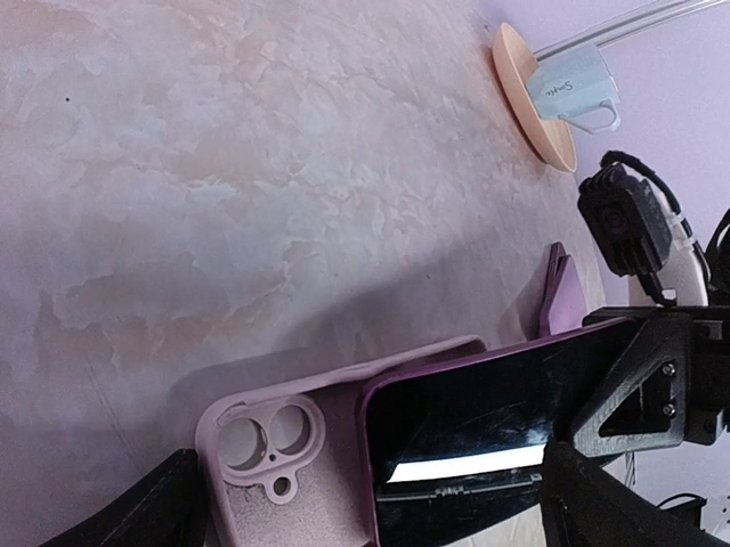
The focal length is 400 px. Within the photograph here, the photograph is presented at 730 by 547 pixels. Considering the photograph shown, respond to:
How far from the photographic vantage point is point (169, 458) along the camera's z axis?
0.275 ft

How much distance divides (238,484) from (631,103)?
0.753 metres

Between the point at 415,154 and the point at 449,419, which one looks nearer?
the point at 449,419

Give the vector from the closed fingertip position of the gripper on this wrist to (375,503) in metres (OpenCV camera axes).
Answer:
(0.002, 0.023, 0.021)

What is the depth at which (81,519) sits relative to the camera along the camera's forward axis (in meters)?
0.070

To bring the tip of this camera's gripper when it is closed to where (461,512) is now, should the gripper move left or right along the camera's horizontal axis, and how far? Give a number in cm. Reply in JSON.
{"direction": "right", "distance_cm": 3.3}

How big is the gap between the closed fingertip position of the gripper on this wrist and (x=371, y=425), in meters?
0.023

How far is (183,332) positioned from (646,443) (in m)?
0.199

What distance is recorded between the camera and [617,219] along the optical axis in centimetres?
16.3

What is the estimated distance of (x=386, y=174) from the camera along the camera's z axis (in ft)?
0.631

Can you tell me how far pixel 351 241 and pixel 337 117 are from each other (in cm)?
6.0

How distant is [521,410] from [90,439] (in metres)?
0.141

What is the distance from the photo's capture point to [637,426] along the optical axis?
15.5cm

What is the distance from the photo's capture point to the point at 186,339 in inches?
4.17

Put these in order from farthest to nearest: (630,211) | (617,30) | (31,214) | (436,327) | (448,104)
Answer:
1. (617,30)
2. (448,104)
3. (436,327)
4. (630,211)
5. (31,214)

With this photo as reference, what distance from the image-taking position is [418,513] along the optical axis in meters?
0.120

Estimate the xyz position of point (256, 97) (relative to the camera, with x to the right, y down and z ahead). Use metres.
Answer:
(-0.043, -0.069, 0.143)

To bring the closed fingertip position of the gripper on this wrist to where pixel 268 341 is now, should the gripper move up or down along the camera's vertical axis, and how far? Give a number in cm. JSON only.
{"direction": "up", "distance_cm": 2.9}

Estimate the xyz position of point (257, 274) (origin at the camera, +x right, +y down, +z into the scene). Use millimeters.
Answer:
(-36, 0, 129)

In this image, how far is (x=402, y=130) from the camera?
0.700 feet

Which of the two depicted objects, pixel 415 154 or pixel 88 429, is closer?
pixel 88 429

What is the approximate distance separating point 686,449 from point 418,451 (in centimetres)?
73.1

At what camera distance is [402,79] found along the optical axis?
0.229 meters

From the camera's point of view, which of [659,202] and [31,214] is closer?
[31,214]

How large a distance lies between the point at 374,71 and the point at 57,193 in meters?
0.179

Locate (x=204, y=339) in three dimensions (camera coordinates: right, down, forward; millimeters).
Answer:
(-47, 19, 110)

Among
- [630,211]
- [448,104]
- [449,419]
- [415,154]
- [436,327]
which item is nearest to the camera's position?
[449,419]
